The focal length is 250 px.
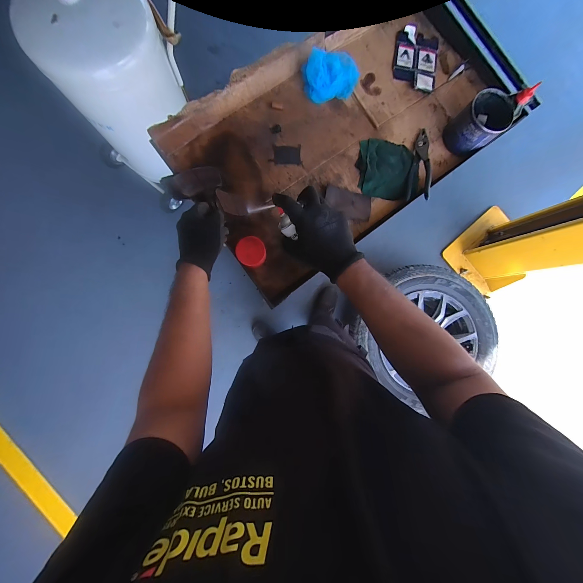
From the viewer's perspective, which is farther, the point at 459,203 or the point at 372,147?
the point at 459,203

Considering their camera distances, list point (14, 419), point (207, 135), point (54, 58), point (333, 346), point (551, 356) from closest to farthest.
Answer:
point (333, 346), point (207, 135), point (54, 58), point (551, 356), point (14, 419)

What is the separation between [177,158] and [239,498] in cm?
66.4

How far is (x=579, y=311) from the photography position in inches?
33.06

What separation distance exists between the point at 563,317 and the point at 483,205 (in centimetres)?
90.7

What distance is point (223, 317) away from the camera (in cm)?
136.6

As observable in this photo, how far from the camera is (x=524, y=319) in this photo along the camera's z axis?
1136 mm

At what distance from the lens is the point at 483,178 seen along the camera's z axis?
4.859ft

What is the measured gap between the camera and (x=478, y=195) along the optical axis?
150.0cm

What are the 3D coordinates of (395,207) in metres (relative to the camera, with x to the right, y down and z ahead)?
(0.255, -0.205, 0.611)

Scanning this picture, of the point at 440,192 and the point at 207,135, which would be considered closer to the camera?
the point at 207,135

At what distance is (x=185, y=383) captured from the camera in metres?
0.341

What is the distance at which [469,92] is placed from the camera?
0.656 metres

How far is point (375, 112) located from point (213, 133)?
0.408 meters

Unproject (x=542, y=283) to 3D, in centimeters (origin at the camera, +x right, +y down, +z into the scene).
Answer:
(107.4, -3.4, 106.4)

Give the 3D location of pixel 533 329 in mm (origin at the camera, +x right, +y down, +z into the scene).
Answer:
(1030, 161, 1062)

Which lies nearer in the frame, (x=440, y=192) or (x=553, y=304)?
(x=553, y=304)

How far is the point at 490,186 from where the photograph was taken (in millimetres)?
1504

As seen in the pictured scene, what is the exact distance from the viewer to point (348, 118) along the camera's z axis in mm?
626

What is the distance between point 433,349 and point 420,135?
574mm

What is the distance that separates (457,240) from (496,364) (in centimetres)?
72.6

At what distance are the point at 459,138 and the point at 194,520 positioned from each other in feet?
2.709

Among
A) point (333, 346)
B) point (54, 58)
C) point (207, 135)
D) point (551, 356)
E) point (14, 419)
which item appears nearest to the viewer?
point (333, 346)
